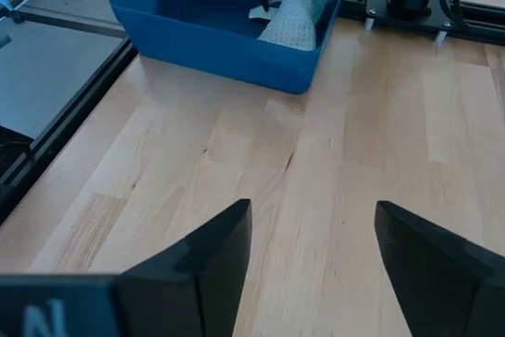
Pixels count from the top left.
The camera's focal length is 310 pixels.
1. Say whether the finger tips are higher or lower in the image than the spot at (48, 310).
Higher
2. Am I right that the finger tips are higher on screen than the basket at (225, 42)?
No
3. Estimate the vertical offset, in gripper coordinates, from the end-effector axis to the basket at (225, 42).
Up: 0.067 metres
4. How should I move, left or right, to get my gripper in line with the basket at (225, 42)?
Left
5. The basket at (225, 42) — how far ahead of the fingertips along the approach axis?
Approximately 0.272 metres
